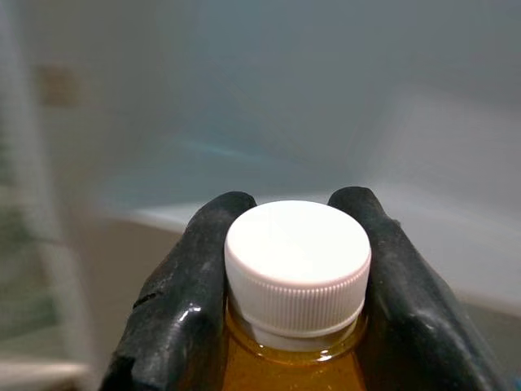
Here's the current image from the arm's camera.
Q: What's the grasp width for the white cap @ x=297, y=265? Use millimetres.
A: 26 mm
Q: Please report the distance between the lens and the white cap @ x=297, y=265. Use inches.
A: 2.3 in
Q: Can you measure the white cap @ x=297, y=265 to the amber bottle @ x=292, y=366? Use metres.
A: 0.020 m
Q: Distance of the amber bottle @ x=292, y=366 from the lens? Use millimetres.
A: 60 mm
